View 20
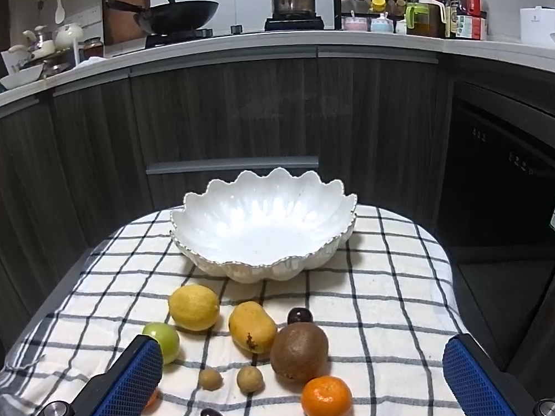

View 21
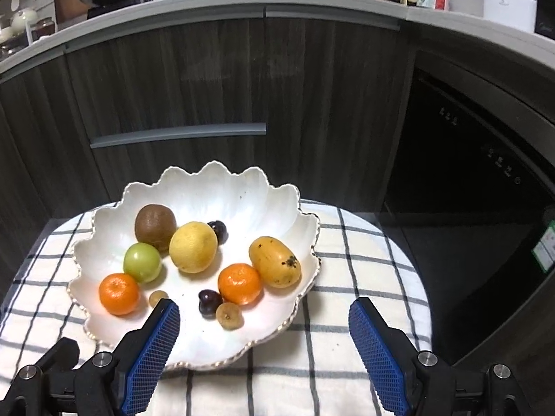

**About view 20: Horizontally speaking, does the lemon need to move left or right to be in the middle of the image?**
right

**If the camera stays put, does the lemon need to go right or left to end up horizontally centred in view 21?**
right

